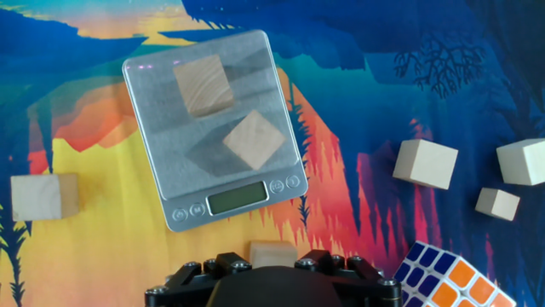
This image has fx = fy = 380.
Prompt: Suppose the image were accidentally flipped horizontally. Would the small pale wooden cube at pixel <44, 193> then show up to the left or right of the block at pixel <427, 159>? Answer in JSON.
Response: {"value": "right"}

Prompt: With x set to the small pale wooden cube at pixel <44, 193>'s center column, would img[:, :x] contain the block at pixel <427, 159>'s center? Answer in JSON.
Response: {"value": "no"}

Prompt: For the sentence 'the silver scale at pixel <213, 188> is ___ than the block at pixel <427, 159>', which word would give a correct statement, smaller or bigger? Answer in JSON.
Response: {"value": "bigger"}

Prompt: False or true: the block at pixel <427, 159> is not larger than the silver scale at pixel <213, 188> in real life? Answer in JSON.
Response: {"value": "true"}

